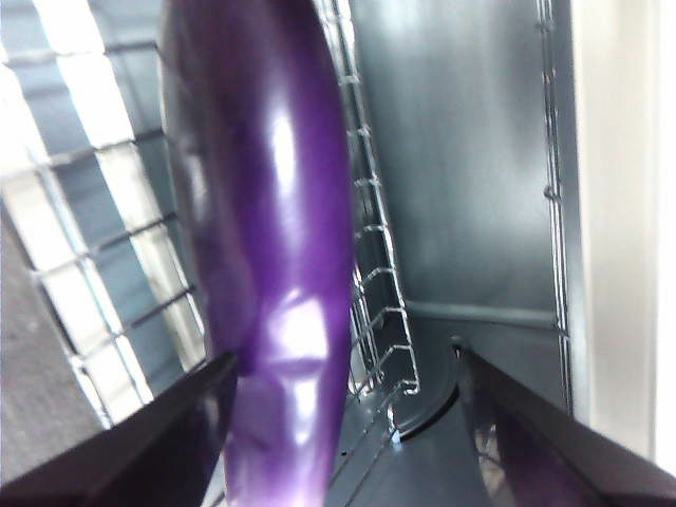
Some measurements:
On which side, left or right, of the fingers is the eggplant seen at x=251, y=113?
Left!
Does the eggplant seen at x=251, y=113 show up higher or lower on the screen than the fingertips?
Higher
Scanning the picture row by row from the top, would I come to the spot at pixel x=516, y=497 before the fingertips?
No
